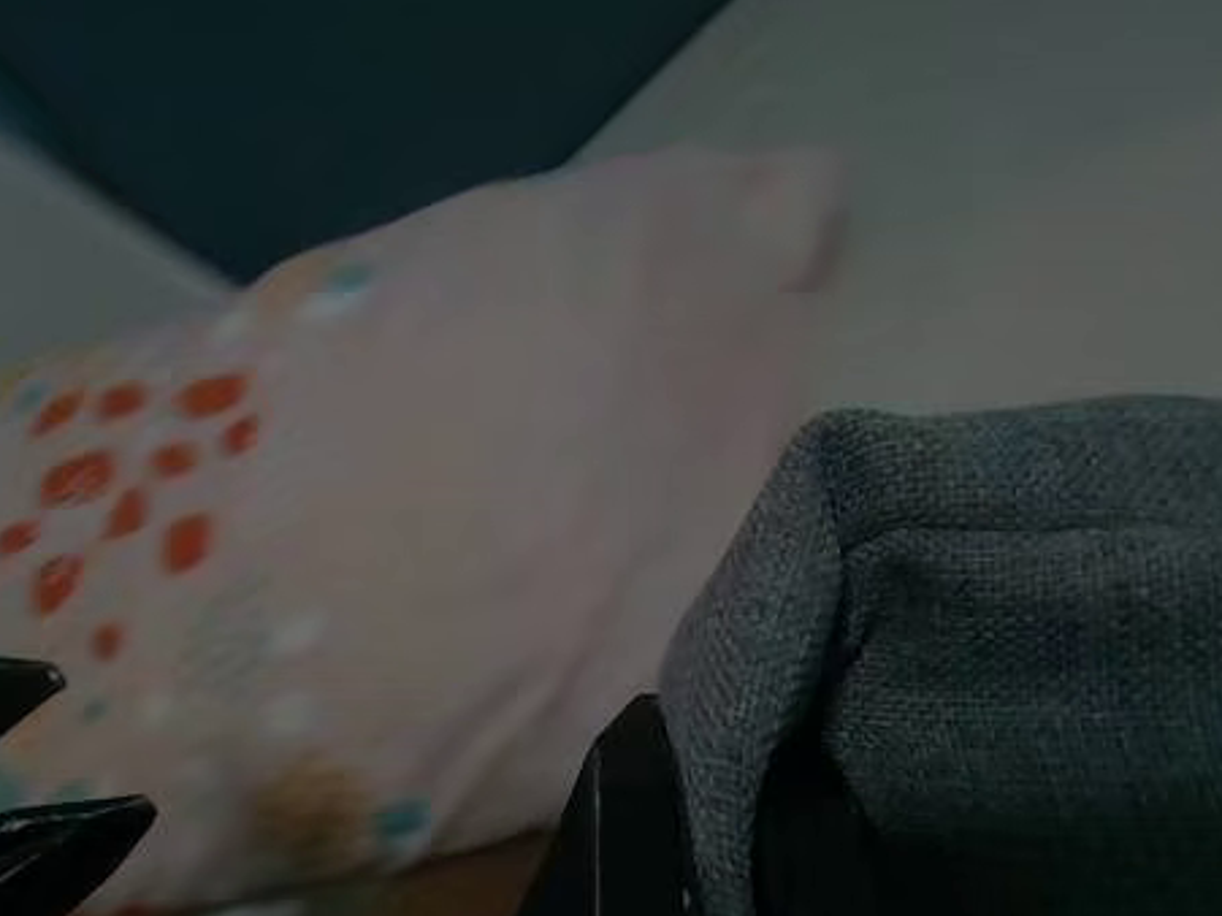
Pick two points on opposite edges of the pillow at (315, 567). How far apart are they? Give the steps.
Real span ≈ 27.9 cm
Opposite edges: (238, 299), (401, 862)
Apparent span = √((401 − 238)² + (862 − 299)²) = 586 px
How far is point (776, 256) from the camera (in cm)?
60.8
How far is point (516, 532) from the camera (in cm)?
47.9
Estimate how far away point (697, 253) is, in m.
0.57
